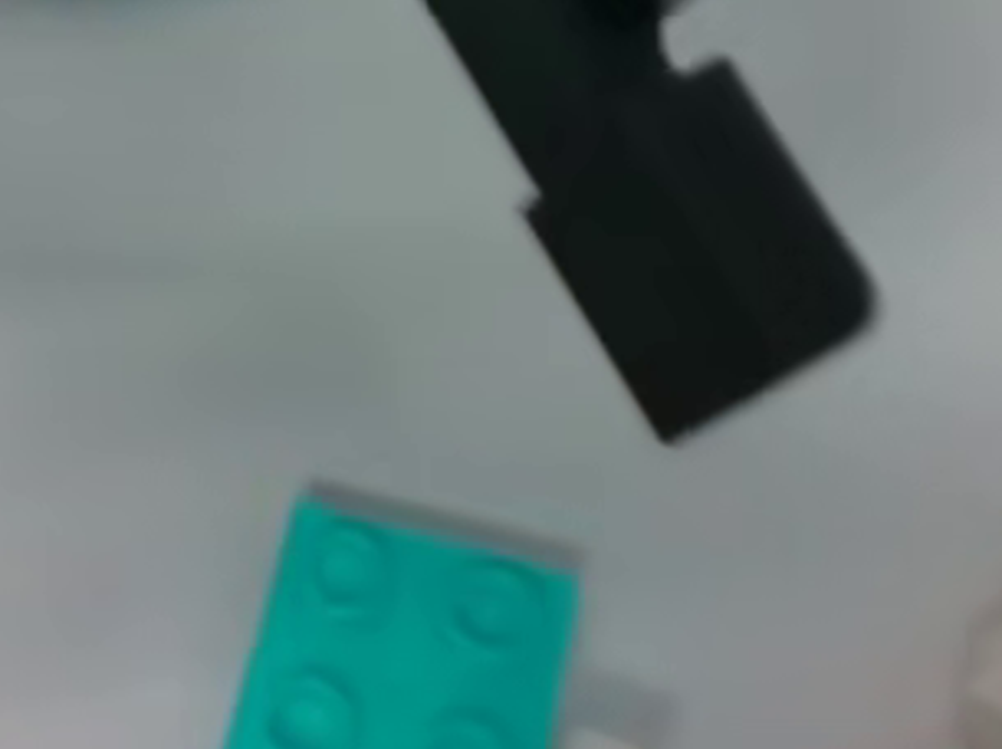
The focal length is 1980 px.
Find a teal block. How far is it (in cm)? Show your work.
Location: (392, 734)
Opposite edges: (255, 651), (552, 733)
Apparent span = √((552 - 255)² + (733 - 651)²) = 308 px
Real span ≈ 3.1 cm
Distance from the camera = focal length · real span / apparent span = 1980 · 3.1 / 308 = 19.9 cm
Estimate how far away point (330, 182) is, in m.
0.238
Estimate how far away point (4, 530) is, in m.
0.217
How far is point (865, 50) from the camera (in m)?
0.248
